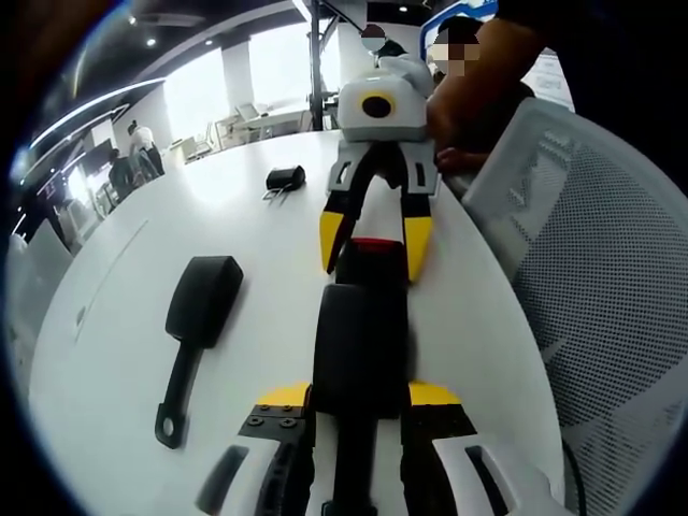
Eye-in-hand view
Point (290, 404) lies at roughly 84 millimetres from the camera.
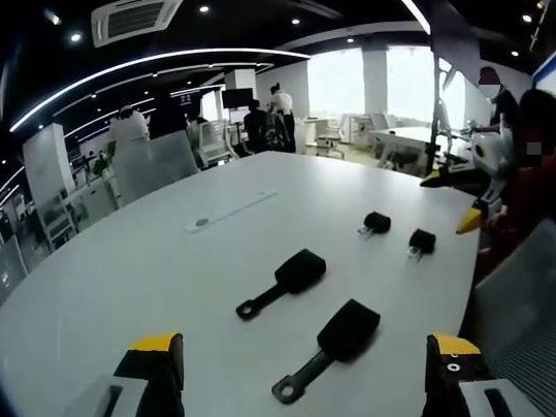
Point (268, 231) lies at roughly 486 millimetres from the camera.
